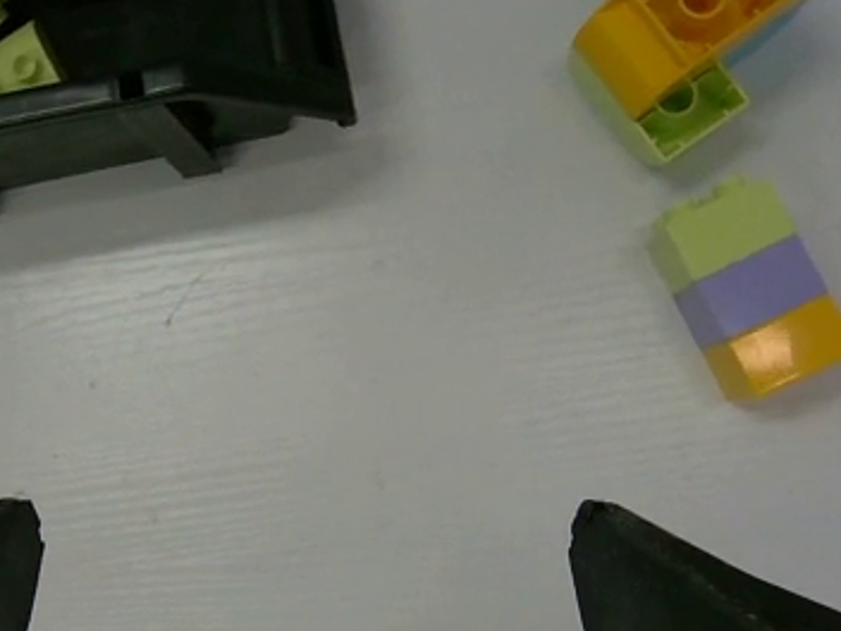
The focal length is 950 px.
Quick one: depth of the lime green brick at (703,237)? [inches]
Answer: About 10.6 inches from the camera.
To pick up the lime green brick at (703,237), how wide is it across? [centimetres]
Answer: Roughly 2.0 centimetres.
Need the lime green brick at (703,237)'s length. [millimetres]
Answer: I make the lime green brick at (703,237) about 39 millimetres.
